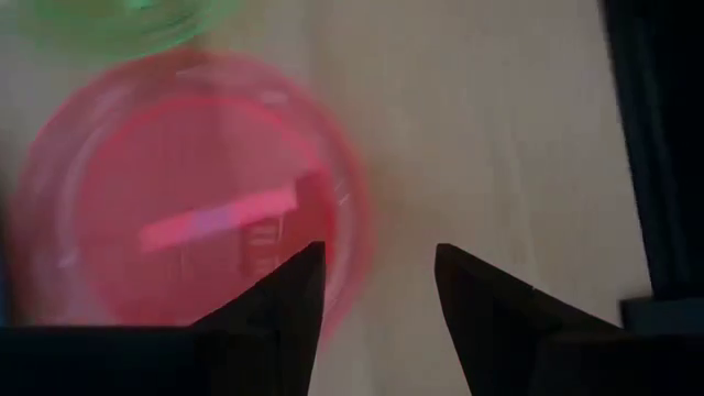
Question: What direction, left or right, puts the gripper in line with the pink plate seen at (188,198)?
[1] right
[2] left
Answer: [2] left

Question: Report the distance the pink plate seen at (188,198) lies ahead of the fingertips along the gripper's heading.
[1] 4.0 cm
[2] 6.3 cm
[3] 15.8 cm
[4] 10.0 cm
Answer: [2] 6.3 cm

